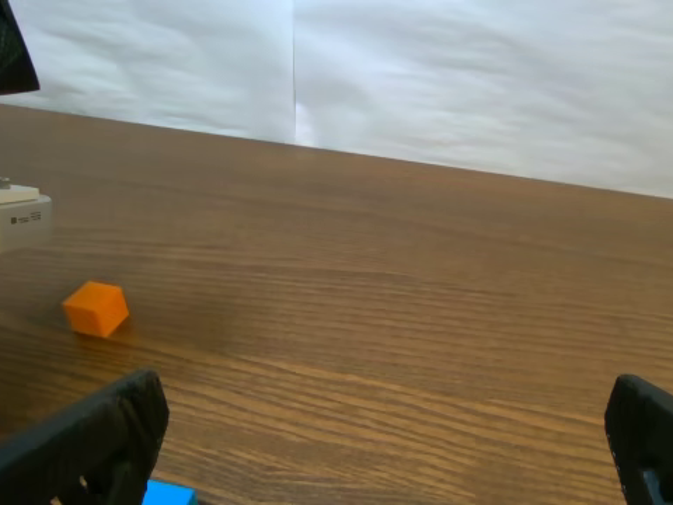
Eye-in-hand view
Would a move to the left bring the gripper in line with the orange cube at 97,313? Yes
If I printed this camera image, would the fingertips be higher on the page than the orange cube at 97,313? No
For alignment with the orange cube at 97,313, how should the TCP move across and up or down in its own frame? 202mm left / 110mm down
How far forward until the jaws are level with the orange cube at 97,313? 183mm
